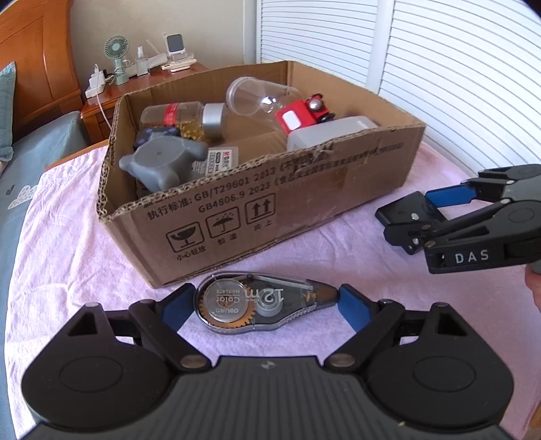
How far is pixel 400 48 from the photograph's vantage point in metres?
0.406

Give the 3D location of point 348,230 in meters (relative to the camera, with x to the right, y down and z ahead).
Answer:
(0.066, 0.003, 0.197)

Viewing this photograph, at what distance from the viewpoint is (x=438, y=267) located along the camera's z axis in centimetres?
11.9

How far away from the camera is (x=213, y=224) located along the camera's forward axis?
0.462 feet

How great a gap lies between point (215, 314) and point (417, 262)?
0.157 meters

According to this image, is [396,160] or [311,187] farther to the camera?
[396,160]

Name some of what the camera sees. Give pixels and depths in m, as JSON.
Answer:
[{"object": "correction tape dispenser", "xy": [257, 303], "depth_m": 0.138}, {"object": "cardboard box", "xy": [304, 193], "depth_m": 0.160}]

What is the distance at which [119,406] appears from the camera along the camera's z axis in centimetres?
3.8

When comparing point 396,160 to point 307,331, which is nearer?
point 307,331

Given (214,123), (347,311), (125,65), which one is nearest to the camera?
(347,311)

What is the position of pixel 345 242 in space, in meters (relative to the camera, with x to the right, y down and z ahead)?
(0.061, 0.012, 0.189)

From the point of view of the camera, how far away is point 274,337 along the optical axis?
141 millimetres

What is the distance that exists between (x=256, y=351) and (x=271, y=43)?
1.174 metres

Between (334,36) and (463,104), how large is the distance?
466mm

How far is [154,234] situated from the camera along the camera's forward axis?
4.87 inches

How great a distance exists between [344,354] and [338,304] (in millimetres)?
82

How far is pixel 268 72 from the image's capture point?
31.8 centimetres

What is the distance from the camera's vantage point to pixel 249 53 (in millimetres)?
1037
